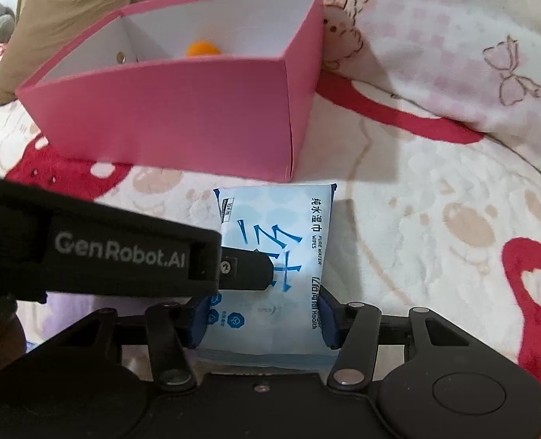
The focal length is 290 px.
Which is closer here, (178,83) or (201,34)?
(178,83)

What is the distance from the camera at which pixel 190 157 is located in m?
0.227

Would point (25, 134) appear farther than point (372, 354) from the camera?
Yes

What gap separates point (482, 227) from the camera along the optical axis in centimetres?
18.4

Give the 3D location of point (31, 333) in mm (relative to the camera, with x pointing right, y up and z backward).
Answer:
(-186, -89, -160)

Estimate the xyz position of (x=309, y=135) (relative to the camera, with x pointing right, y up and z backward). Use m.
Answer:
(0.035, 0.074, -0.252)

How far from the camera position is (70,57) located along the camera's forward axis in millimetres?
250

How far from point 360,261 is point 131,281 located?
150 mm

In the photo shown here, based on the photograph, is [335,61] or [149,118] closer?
[149,118]

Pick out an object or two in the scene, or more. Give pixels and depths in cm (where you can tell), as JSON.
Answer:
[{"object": "pink box", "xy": [182, 118], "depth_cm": 19.1}, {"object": "fleecy white blanket", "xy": [439, 173], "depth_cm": 21.7}, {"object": "blue wipes packet", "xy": [282, 228]}, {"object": "pink-checked pillow", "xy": [459, 51], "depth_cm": 21.3}]

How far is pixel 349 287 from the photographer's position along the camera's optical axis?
171 mm

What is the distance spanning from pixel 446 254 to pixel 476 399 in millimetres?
157

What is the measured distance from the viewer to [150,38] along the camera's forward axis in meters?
0.329

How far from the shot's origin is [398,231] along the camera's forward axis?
191 mm

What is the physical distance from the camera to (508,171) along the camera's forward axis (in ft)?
0.698

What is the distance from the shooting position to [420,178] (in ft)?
0.707

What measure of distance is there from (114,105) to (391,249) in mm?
227

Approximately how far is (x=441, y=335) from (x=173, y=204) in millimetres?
207
